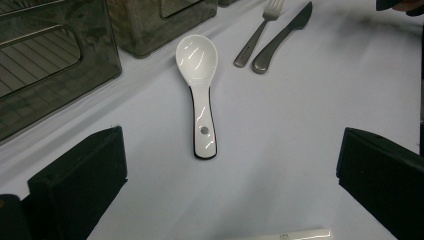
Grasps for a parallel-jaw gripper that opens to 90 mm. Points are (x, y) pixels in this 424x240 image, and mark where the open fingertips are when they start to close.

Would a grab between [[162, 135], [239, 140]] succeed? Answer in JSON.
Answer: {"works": false, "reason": "slips"}

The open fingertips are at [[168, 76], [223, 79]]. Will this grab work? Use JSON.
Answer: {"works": true}

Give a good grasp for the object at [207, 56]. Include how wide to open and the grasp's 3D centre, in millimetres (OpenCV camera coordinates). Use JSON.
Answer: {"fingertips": [[164, 64], [226, 75]], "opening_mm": 65, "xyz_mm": [-18, -52, 225]}

